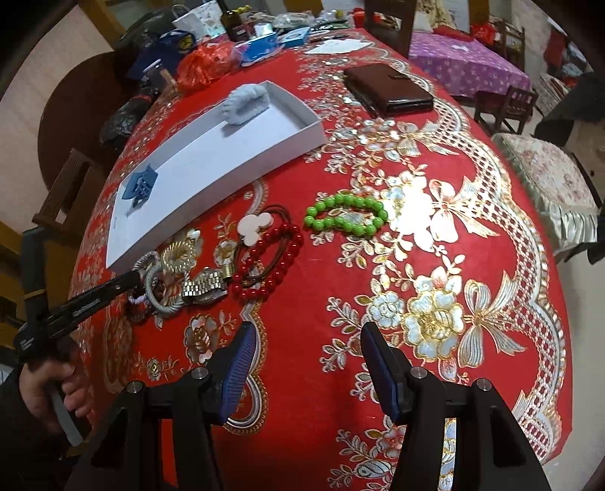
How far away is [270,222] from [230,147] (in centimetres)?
16.7

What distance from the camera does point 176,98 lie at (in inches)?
21.58

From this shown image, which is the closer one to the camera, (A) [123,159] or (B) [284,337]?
(B) [284,337]

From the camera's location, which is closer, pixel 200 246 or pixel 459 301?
pixel 459 301

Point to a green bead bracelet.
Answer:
[346, 215]

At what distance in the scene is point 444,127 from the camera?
0.692 ft

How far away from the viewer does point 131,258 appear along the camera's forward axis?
24.8cm

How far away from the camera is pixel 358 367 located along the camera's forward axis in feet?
0.509

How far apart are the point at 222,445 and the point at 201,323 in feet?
0.390

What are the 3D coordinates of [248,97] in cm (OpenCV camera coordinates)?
(-8.3, -25.4, 27.1)

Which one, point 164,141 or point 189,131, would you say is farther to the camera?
point 164,141

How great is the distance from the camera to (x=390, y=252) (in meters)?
0.179

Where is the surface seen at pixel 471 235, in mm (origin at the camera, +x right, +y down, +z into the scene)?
(144, -28, 163)

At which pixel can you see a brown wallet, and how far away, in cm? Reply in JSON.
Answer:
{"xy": [390, 89], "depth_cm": 23.3}

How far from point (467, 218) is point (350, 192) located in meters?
0.114

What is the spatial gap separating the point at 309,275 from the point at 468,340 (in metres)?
0.140

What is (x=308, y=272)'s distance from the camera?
0.192m

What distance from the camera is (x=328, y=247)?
0.195 meters

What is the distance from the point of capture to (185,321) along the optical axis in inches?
8.23

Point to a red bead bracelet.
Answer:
(272,264)
